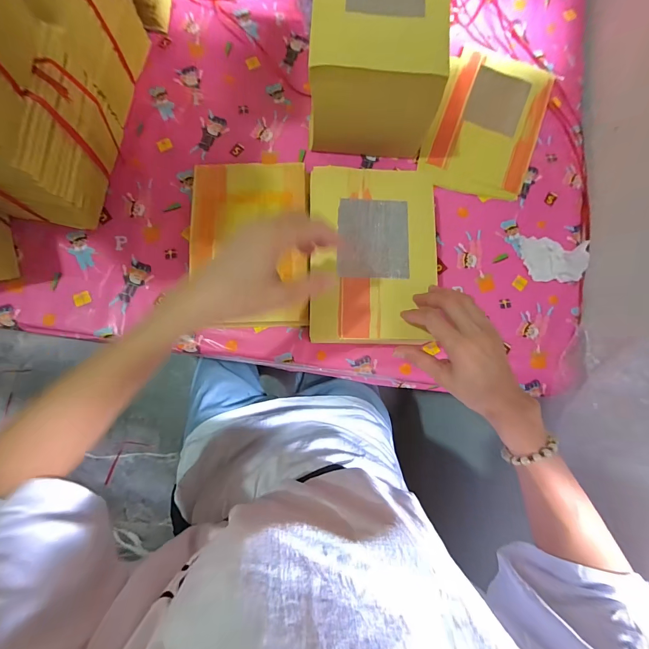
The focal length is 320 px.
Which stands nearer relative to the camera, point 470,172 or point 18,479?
point 18,479

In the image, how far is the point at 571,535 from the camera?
11.98 inches

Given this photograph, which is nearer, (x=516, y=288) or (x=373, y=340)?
(x=373, y=340)

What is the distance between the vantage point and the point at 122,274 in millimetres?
451

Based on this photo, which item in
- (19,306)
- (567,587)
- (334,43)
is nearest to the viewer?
(567,587)

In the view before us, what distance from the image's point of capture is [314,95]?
398 mm

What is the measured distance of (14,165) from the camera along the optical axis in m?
0.32

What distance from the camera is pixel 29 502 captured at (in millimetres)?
232

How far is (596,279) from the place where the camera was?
0.46m

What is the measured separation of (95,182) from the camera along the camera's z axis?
43.2 centimetres

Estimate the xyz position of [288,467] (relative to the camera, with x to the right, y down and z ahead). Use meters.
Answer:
(-0.050, 0.200, 0.447)

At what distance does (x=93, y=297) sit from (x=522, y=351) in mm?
620

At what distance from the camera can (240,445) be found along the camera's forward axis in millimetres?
554

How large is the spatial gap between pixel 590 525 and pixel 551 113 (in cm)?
59.4

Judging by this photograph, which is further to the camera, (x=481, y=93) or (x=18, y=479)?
(x=481, y=93)

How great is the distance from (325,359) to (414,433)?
0.70 meters

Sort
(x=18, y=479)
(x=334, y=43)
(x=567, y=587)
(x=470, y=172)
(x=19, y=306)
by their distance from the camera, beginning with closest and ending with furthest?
(x=18, y=479) → (x=567, y=587) → (x=334, y=43) → (x=19, y=306) → (x=470, y=172)

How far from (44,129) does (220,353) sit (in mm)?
313

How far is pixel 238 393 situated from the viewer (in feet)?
2.06

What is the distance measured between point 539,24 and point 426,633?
2.786 feet

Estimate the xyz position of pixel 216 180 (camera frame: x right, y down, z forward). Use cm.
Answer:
(-15.6, -20.8, 46.0)

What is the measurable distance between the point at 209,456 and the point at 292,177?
1.527 ft

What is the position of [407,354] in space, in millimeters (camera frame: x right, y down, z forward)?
(94, 34, 363)
